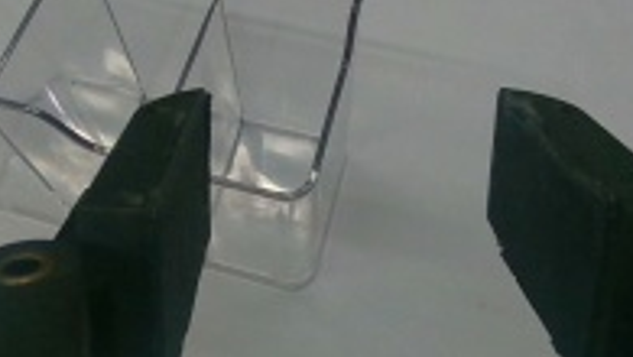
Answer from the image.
The range from the camera to the spot at [465, 335] is 24.5 centimetres.
Measured from the camera, the spot at [423, 287] is 25.1 centimetres away.
The range from the camera to the spot at [43, 219] is 25.8 centimetres.
Relative to the camera, the spot at [352, 163] sits at a depth of 26.9 centimetres.
The range from the camera to the spot at [14, 128] is 17.9 centimetres.
In terms of distance to the camera, between the spot at [391, 43] and the spot at [267, 209] the larger belongs to the spot at [391, 43].
A string stretched from the spot at [267, 209] to the spot at [14, 128] would measure 6.9 centimetres.
